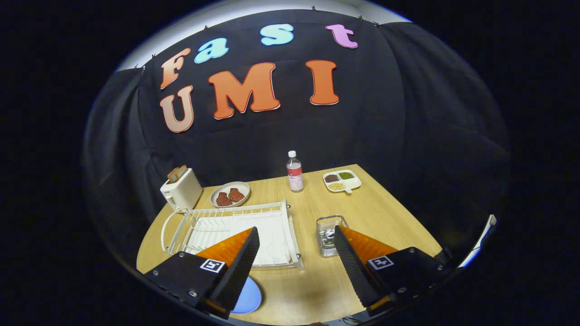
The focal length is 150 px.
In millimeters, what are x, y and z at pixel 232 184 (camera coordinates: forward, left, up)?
(689, 307, -85)

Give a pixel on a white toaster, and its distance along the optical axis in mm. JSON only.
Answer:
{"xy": [181, 190], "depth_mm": 493}

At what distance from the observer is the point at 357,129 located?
0.735 metres

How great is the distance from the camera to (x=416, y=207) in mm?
696

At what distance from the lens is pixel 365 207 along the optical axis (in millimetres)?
464

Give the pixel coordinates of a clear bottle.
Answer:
(294, 172)

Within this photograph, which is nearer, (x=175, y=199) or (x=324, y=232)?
(x=324, y=232)

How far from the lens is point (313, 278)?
0.813 feet

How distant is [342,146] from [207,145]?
0.761m

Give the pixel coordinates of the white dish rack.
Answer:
(272, 209)

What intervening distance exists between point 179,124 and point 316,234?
0.936 m

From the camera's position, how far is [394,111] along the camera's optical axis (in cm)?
63.1

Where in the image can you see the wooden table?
(312,280)

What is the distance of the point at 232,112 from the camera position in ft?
2.137

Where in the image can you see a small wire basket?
[327,226]

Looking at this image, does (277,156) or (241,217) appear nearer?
(241,217)

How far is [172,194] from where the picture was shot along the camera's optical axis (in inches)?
18.14

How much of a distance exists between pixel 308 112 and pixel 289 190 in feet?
1.436

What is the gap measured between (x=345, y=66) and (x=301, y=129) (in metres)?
0.475

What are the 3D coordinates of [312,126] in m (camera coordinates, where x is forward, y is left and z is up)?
(0.718, -0.093, 0.250)

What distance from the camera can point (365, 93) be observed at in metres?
0.629

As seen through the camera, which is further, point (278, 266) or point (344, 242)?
point (278, 266)

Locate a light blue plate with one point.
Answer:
(248,296)
